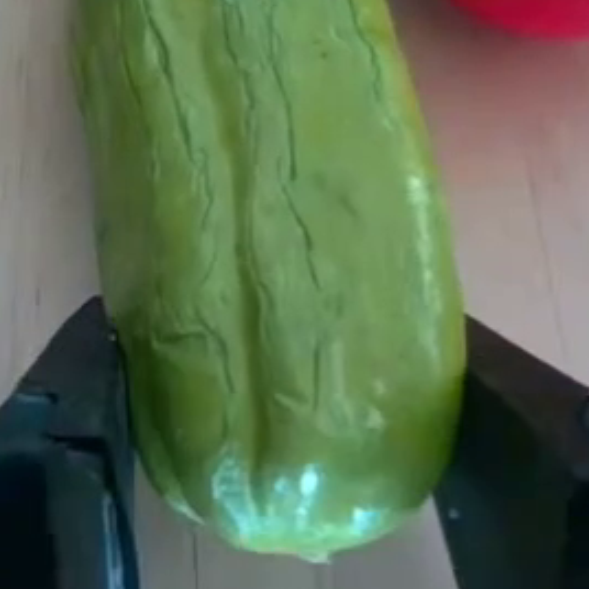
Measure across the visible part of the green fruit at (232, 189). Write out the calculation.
Actual size: about 4.6 cm
Edges: (97, 212), (431, 156)
Size in the image = sqrt((431 - 97)^2 + (212 - 156)^2) = 339 px
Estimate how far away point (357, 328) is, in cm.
8.3
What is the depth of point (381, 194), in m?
0.09
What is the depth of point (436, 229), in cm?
8.8
